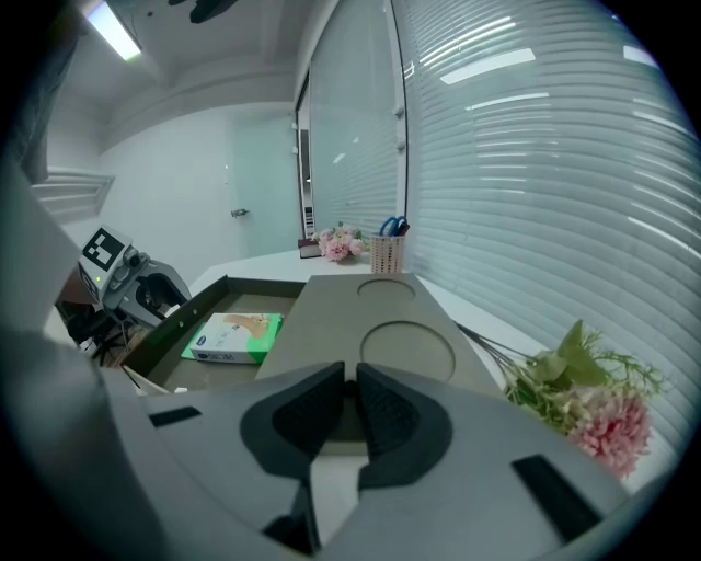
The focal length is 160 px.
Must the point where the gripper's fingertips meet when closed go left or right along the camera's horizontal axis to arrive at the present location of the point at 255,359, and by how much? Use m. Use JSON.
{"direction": "left", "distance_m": 0.104}

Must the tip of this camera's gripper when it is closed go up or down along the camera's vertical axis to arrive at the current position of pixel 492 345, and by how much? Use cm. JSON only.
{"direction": "down", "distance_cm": 3.4}

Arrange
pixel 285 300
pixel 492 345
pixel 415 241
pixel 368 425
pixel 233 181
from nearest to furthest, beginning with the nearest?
pixel 368 425
pixel 492 345
pixel 285 300
pixel 415 241
pixel 233 181

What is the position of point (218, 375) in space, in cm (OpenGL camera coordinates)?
(-15.2, -10.5, -13.7)

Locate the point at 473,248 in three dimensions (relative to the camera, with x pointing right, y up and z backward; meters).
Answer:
(0.237, 0.065, -0.287)

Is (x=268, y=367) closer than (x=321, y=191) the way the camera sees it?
Yes

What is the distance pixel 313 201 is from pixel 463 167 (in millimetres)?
1270

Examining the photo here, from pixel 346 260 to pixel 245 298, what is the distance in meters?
0.318

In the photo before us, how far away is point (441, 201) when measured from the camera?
329mm

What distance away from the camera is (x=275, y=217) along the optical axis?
6.669 ft

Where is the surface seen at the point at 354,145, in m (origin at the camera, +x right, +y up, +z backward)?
(-0.006, 0.557, -0.568)

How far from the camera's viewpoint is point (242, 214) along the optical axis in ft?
5.911

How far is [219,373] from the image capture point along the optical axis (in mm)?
139

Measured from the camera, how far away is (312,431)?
0.071m

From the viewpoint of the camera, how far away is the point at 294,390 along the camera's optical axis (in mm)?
68

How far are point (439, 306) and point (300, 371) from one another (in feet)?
0.515

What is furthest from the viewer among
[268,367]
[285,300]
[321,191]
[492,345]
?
[321,191]

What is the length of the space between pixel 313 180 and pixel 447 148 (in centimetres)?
120.8

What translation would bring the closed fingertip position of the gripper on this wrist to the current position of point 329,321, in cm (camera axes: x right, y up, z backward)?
(-1.9, 1.3, -5.1)

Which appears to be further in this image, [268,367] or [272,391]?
[268,367]

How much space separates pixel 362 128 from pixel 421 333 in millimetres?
710

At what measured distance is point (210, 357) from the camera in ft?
0.489

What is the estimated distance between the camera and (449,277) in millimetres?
353

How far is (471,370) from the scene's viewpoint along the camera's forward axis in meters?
0.112

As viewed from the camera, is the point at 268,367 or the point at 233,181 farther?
the point at 233,181

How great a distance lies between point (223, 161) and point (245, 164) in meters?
0.301

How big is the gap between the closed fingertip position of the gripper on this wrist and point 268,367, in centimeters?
6.9
